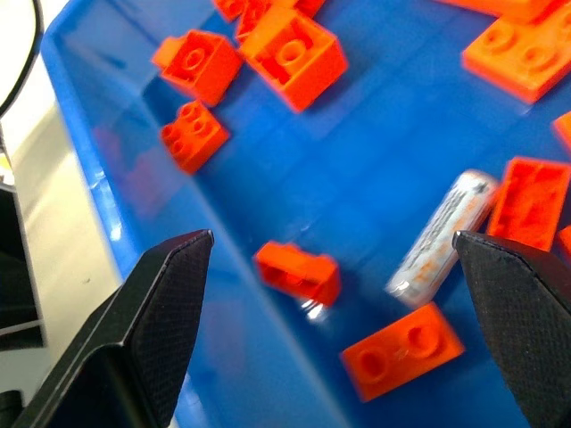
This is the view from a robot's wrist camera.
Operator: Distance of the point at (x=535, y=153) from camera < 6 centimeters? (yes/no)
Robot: no
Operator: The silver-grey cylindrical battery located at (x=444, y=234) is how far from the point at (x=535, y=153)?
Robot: 44 millimeters
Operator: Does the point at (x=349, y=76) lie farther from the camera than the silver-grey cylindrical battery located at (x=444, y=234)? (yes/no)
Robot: yes
